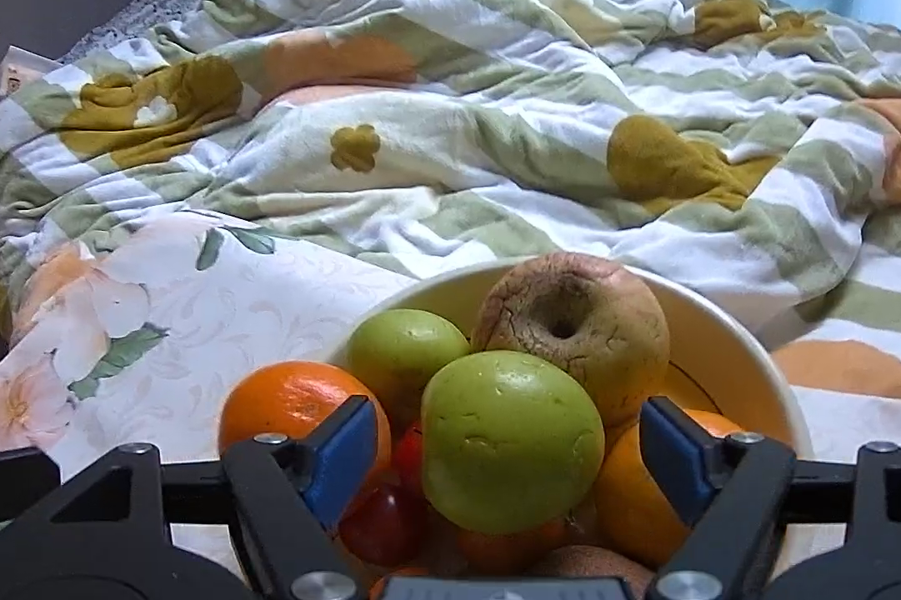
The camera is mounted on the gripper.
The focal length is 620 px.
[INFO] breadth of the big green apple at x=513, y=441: 5.0 centimetres
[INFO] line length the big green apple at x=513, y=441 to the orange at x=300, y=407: 6.9 centimetres
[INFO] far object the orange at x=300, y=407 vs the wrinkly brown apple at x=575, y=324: The wrinkly brown apple
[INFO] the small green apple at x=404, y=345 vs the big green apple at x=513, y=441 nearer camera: The big green apple
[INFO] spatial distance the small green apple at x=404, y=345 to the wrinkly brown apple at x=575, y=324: 6.2 centimetres
